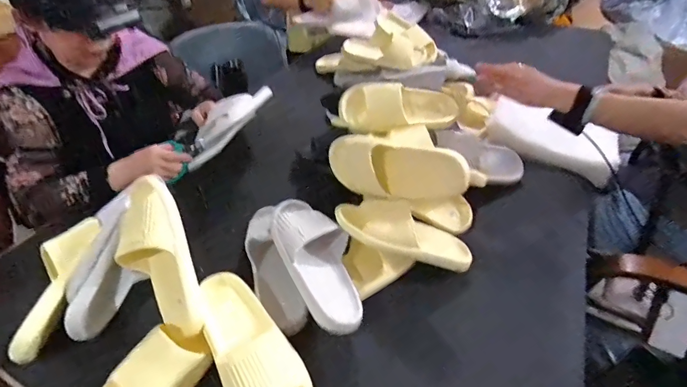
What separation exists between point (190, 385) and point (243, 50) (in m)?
1.404

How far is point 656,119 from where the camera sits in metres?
0.763

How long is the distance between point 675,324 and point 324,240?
118.1cm

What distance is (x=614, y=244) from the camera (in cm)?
115.8

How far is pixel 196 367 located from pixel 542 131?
2.708 ft

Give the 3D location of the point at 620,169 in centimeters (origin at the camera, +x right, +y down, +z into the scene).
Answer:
(64.8, -5.6, 94.2)

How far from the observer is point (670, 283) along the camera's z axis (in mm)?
952

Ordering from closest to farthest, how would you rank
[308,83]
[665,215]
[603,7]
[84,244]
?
[84,244]
[665,215]
[308,83]
[603,7]

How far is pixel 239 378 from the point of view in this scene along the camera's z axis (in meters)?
0.559

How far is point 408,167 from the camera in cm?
69.8

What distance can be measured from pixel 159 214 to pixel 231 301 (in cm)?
17.2

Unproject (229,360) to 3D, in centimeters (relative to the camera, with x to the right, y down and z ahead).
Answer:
(-16.1, 23.7, 57.2)

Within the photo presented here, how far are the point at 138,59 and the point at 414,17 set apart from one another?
109.4 cm

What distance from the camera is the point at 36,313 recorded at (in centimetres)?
59.0

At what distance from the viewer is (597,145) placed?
82.5 cm

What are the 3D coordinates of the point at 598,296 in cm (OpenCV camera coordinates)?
(85.6, 34.7, 135.4)

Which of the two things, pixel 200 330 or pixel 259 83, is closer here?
pixel 200 330

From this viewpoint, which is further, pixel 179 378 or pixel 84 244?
pixel 84 244

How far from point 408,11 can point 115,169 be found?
1291 millimetres

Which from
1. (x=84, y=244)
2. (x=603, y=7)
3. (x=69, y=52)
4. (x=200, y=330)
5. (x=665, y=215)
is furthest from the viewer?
(x=603, y=7)

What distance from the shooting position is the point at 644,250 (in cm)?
113.7

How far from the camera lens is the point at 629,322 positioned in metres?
1.308

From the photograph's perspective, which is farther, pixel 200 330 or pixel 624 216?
pixel 624 216
